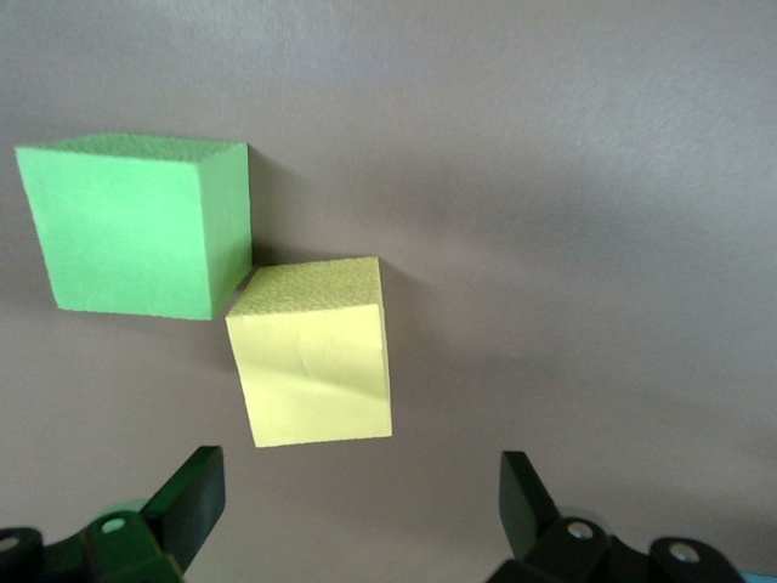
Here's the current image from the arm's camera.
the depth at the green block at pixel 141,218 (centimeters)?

16.5 cm

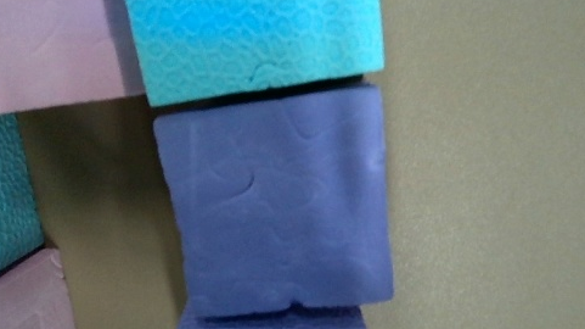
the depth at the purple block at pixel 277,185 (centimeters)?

12.6 cm

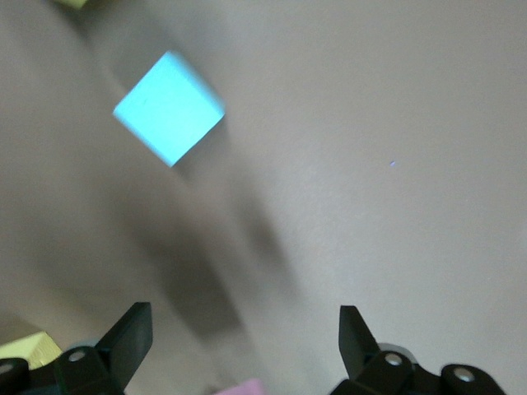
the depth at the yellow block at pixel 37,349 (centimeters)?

36.6 cm

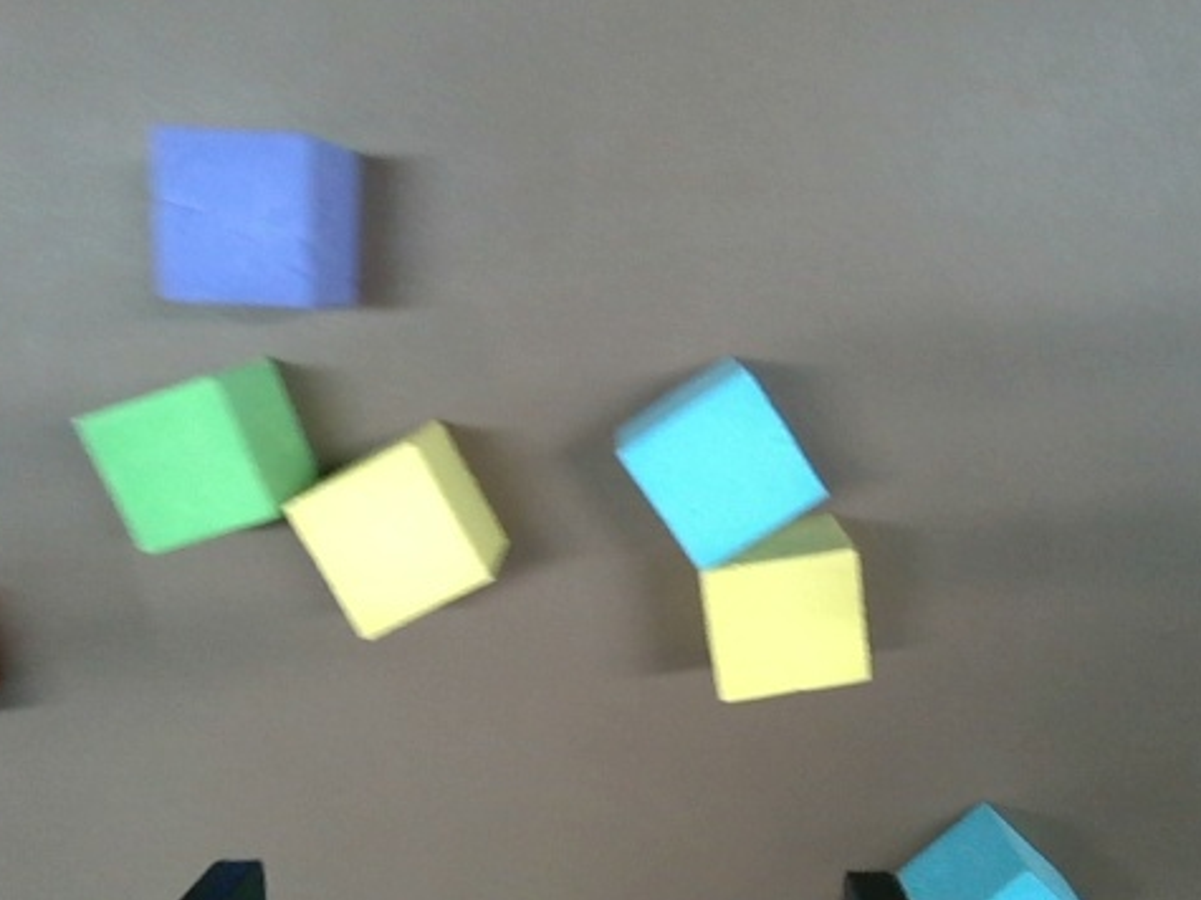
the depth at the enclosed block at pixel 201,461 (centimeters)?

38.5 cm

